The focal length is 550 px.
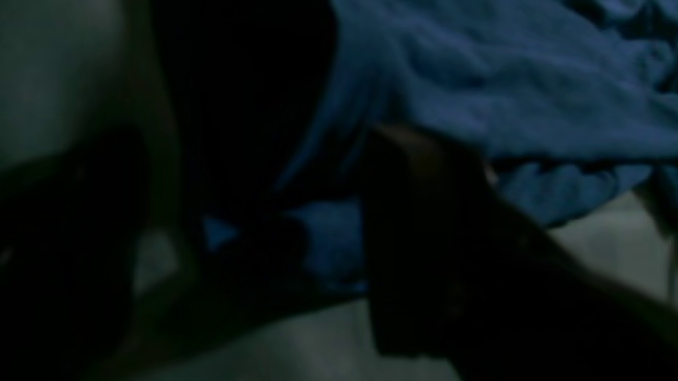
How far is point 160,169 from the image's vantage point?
12.0cm

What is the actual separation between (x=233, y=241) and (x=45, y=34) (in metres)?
0.061

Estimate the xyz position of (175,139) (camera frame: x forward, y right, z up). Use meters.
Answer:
(0.124, -0.039, 0.012)

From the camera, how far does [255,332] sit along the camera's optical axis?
5.28 inches

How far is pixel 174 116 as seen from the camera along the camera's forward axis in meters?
0.124

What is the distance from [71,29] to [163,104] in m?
0.025

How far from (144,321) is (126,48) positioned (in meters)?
0.060

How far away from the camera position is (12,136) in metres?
0.094

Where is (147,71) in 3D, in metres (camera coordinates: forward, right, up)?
(0.120, -0.044, 0.027)

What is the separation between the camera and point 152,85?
12.0 cm

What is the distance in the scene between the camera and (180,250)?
0.122 meters

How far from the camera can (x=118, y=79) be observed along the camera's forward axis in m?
0.114

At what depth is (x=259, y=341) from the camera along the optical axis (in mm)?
135

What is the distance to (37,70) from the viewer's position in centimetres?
9.9

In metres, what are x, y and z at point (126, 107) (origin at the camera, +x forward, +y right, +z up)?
(0.114, -0.046, 0.018)

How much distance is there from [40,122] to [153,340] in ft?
0.169
